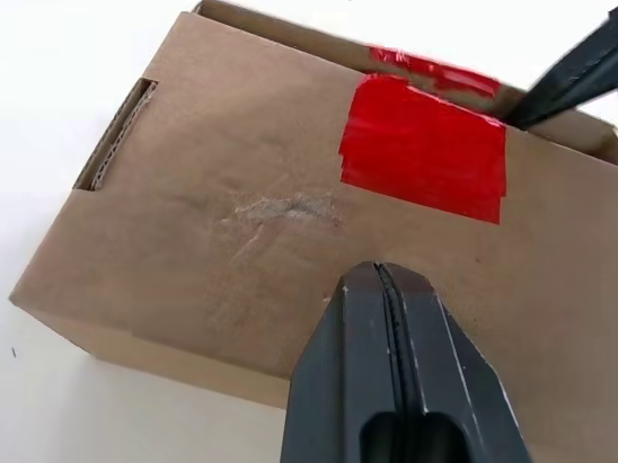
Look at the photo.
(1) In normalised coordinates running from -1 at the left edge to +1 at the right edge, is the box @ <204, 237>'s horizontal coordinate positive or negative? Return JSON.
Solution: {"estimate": "negative"}
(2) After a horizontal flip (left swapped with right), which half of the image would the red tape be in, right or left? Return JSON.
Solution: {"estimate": "left"}
